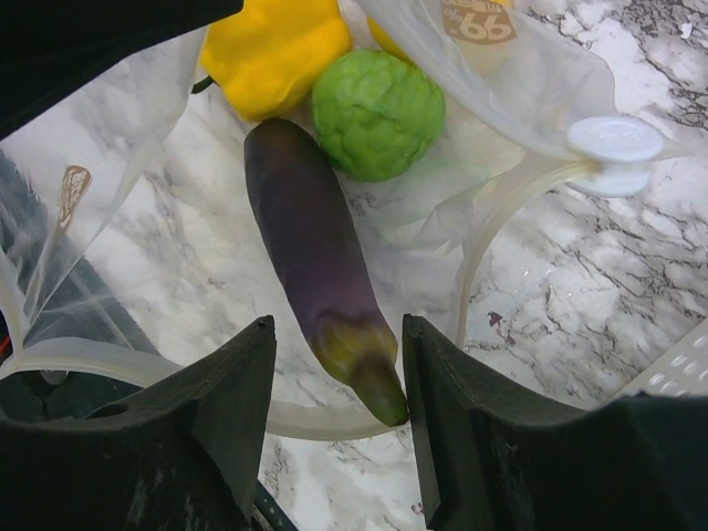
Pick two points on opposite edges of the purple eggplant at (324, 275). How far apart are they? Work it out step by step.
Real span: about 3.5 cm
Endpoints: (284, 290), (364, 261)
Apparent span = sqrt((364 - 284)^2 + (290 - 261)^2) = 85 px
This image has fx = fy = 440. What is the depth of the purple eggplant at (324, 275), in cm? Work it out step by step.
Distance from the camera = focal length * real span / apparent span = 440 * 3.5 / 85 = 18.1 cm
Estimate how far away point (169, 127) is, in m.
0.327
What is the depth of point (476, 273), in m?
0.277
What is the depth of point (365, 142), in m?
0.221
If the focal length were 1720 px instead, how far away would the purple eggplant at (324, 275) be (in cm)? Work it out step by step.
Distance from the camera = focal length * real span / apparent span = 1720 * 3.5 / 85 = 70.8 cm
